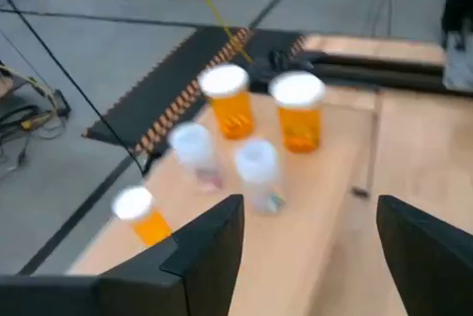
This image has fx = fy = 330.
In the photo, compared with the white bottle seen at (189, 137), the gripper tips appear lower.
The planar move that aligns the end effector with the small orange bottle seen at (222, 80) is 7 centimetres to the left and 2 centimetres up.
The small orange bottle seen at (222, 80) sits 31 centimetres from the camera.
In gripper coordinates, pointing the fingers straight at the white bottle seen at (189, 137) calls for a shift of 9 centimetres to the left and 2 centimetres down.
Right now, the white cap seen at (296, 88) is 19 centimetres from the gripper tips.
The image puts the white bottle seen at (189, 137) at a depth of 27 centimetres.
